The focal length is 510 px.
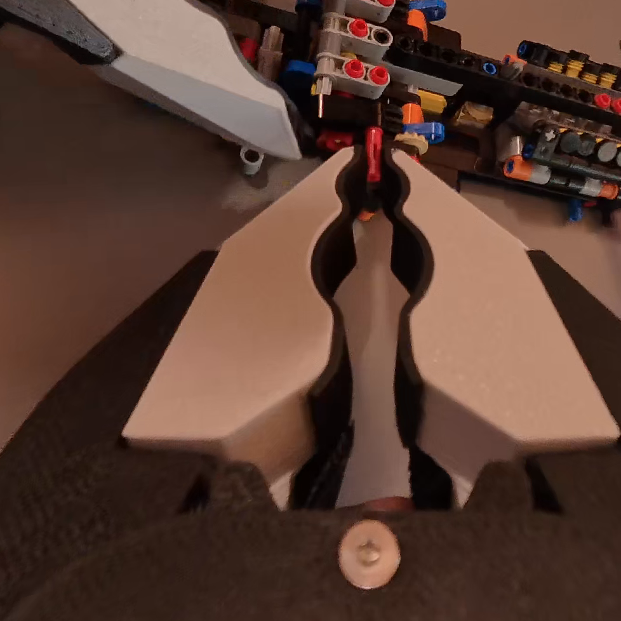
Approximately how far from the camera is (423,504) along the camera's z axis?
161mm

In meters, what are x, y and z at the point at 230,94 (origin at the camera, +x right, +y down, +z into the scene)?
(-0.019, -0.053, 0.118)

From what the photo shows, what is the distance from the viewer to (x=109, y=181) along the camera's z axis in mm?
157

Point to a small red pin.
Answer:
[373, 152]

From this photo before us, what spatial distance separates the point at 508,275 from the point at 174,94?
0.269 feet

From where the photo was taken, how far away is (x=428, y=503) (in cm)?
16.1

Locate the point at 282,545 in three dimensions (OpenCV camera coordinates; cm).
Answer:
(-0.2, 2.1, 5.7)

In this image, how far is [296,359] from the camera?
0.078 metres

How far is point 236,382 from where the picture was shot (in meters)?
0.076

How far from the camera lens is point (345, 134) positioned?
6.11 inches

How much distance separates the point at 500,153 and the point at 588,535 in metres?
0.158

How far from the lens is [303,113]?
0.528 feet

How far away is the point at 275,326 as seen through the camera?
8.3 cm
